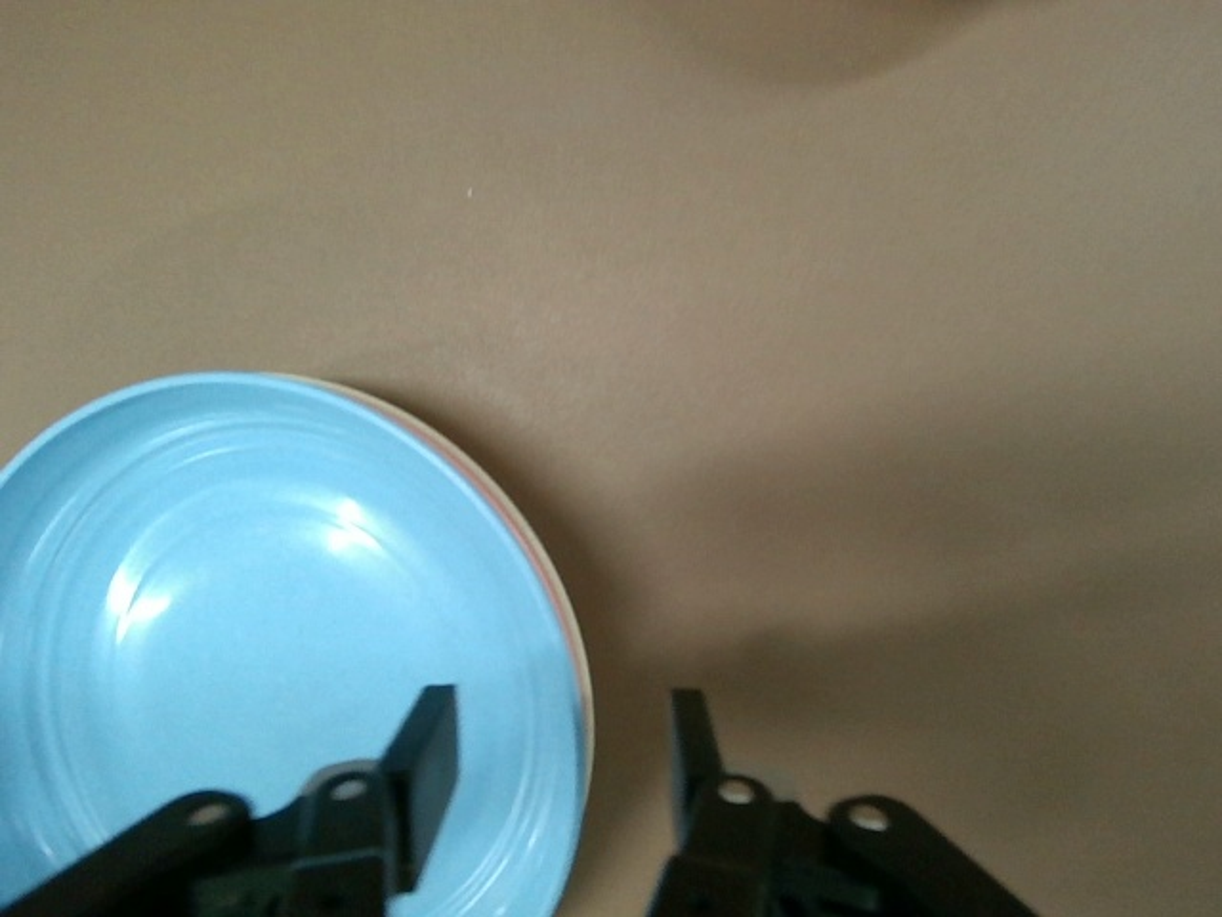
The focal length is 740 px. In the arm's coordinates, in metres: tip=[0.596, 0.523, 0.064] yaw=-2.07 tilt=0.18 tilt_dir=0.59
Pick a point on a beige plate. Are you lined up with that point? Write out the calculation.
Beige plate: at (579, 660)
Where the gripper would land: (593, 682)
Gap right in the picture ≈ -0.004 m
Gap up in the picture ≈ 0.006 m
Picture right, in the arm's axes = (cos(yaw), sin(yaw)) = (cos(-2.07), sin(-2.07)) = (-0.479, -0.878)
Picture up, in the arm's axes = (-sin(yaw), cos(yaw)) = (0.878, -0.479)
Move = gap right × picture right + gap up × picture up = -0.004 × (-0.479, -0.878) + 0.006 × (0.878, -0.479) = (0.007, 0.001) m
Target = tip + move = (0.596, 0.523) + (0.007, 0.001) = (0.603, 0.524) m
Length of the move = √(0.007² + 0.001²) = 0.007 m
Lined up (within 0.02 m)? 0.007 < 0.02, so yes
